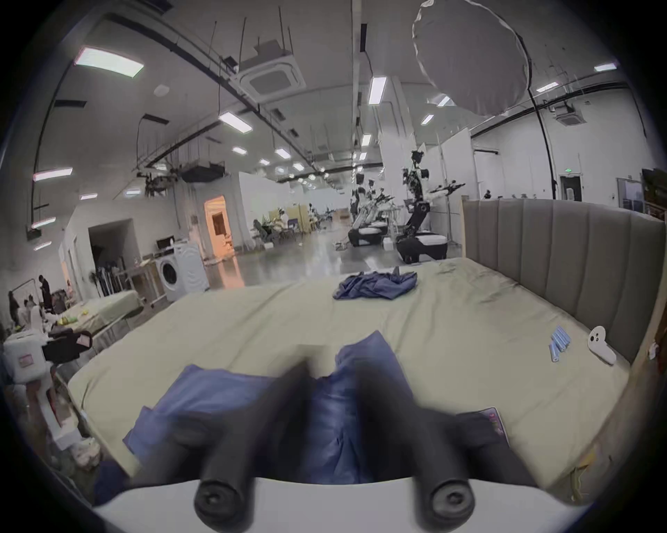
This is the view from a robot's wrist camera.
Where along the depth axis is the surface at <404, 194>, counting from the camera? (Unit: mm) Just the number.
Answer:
5642
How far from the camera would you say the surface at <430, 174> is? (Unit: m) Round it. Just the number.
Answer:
3.35
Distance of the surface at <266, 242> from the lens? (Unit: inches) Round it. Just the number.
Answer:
255
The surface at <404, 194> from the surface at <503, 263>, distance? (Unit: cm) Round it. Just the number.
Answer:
564
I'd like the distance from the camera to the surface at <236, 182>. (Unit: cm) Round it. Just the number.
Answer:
626
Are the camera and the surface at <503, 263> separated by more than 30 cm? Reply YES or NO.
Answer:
YES
